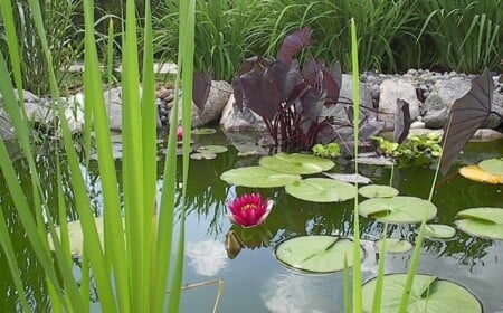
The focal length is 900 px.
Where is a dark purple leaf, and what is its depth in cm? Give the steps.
Location: (466, 119)
Edges: (440, 171), (490, 72)
Size in pixels = √((490 - 440)² + (171 - 72)²) = 111 px
Actual size ≈ 39.5 cm
Depth = focal length × actual size / size in pixels = 900 × 39.5 / 111 = 320.3 cm
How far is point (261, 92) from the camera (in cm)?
451.7
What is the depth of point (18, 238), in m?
3.467
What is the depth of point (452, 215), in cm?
371.6
